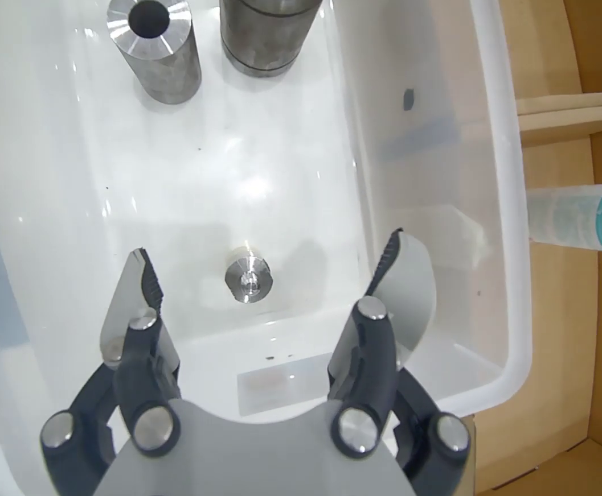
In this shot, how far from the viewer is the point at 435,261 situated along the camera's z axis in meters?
0.143

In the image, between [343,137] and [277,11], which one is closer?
[277,11]

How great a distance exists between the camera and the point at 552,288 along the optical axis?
9.55 inches

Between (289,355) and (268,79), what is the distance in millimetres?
188

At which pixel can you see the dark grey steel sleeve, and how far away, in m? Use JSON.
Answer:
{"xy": [277, 9], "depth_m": 0.107}

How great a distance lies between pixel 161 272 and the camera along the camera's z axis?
0.550 ft

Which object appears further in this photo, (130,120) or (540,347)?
(540,347)

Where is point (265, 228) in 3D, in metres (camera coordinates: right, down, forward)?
(-0.025, -0.013, 0.181)

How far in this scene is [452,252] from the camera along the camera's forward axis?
0.429 ft

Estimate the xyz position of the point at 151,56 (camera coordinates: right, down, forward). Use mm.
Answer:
(-66, -86, 109)

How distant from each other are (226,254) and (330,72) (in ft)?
0.458

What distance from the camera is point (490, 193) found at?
10.7 cm

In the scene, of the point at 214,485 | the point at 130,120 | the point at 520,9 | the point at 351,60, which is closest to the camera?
the point at 214,485

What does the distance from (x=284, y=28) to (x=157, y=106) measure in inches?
3.52

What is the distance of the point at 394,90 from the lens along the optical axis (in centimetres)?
14.2

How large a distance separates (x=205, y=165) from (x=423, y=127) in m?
0.123

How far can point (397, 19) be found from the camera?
5.01 inches

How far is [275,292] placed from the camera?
0.618ft

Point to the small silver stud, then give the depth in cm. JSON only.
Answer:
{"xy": [249, 284], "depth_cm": 16.9}
